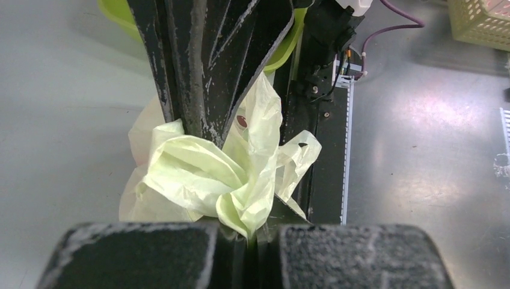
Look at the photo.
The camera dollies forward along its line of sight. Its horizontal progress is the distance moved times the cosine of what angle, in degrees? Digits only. 71
